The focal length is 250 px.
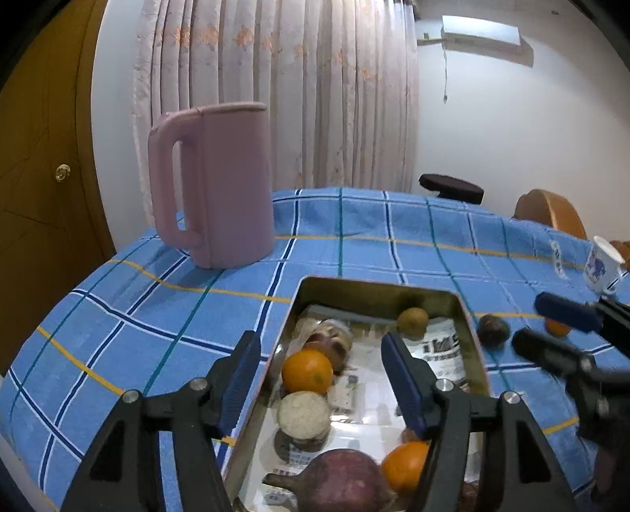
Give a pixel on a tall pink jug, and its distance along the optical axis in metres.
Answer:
[215,184], 0.269 metres

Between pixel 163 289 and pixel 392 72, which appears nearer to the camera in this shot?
pixel 163 289

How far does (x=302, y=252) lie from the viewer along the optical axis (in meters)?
0.357

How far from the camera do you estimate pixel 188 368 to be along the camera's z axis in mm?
174

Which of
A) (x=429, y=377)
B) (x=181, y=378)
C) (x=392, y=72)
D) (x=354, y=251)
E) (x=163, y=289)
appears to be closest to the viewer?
(x=429, y=377)

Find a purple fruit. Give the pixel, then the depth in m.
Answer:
[341, 483], 0.073 m

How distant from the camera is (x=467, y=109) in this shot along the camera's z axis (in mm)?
1812

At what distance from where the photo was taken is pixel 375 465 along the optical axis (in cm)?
8.7

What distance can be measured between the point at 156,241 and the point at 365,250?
1.064ft

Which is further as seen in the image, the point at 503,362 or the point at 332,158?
the point at 332,158

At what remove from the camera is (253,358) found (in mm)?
101

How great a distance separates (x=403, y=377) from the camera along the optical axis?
0.268 ft

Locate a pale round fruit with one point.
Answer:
(304, 415)

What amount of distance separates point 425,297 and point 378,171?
6.204 feet

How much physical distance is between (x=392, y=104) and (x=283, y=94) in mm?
1204

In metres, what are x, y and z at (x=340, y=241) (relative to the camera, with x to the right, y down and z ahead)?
(0.039, -0.022, 0.379)

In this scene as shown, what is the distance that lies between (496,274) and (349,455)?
347mm

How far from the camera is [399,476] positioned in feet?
0.279

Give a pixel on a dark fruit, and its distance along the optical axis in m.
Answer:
[493, 329], 0.187 m

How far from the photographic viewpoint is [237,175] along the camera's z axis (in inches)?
10.93

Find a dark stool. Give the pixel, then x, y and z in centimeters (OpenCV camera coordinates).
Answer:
(451, 188), at (114.6, -58.4, 180.0)

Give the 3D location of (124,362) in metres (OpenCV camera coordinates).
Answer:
(-0.178, 0.094, 0.161)

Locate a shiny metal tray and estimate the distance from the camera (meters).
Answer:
(472, 343), 0.153 meters
